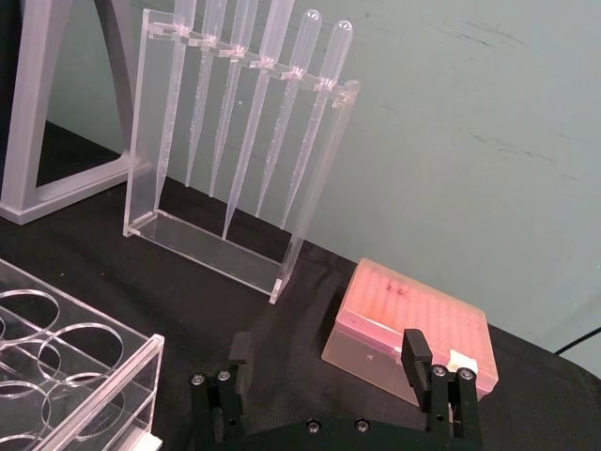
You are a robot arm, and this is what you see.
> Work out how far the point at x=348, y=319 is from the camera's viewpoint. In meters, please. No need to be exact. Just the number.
0.27
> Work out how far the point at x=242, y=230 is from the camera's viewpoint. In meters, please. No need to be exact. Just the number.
0.40
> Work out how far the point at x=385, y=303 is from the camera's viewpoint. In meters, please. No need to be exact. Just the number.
0.29
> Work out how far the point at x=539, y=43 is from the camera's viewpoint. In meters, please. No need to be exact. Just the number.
0.51
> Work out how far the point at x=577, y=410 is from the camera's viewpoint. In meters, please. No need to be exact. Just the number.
0.33
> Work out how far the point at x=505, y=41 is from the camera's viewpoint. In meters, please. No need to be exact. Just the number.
0.52
